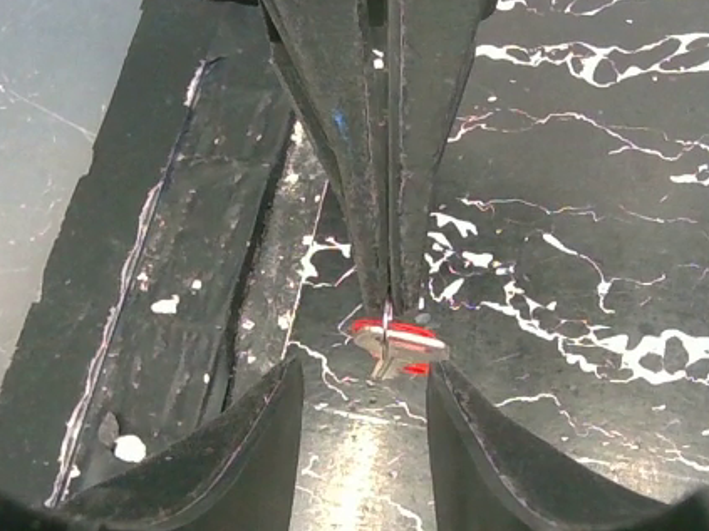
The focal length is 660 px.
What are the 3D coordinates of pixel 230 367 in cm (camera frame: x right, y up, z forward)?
(-6.4, -5.3, 34.3)

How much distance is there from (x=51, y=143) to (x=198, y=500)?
0.40m

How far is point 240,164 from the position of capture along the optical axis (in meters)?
0.38

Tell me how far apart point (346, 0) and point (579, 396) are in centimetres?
22.7

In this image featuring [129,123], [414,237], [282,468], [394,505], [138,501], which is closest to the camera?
[138,501]

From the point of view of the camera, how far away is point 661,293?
299mm

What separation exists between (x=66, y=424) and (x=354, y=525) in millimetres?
162

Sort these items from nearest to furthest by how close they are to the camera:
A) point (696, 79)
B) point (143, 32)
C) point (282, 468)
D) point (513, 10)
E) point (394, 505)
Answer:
point (282, 468)
point (394, 505)
point (696, 79)
point (513, 10)
point (143, 32)

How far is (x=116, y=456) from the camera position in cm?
33.2

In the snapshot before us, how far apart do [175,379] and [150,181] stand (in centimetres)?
12.0

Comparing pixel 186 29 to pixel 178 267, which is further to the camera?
pixel 186 29

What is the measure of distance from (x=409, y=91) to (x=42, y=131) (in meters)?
0.36

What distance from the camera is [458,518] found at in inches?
4.03

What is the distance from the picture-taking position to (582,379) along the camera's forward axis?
293 millimetres

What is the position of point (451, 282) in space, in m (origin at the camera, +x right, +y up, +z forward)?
(0.048, -0.008, 0.324)

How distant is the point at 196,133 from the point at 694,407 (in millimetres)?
303

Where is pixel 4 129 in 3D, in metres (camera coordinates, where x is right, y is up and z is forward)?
(-0.226, 0.087, 0.430)

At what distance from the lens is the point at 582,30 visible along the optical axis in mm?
361

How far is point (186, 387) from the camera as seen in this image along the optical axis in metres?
0.34

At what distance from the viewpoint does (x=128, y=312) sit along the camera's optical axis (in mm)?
360

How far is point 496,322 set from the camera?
0.31m

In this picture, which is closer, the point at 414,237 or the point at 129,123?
the point at 414,237

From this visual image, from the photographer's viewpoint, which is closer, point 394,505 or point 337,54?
point 337,54
